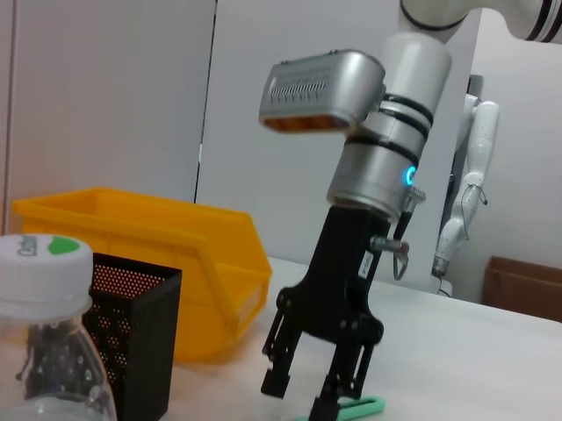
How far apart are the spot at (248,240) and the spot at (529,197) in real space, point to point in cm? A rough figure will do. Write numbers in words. Two hundred thirty-eight centimetres.
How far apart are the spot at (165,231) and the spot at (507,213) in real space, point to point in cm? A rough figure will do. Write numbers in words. Two hundred fifty centimetres.
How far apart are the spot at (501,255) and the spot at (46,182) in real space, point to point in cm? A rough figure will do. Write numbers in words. Two hundred fifty-one centimetres.
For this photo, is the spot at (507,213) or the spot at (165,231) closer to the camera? The spot at (165,231).
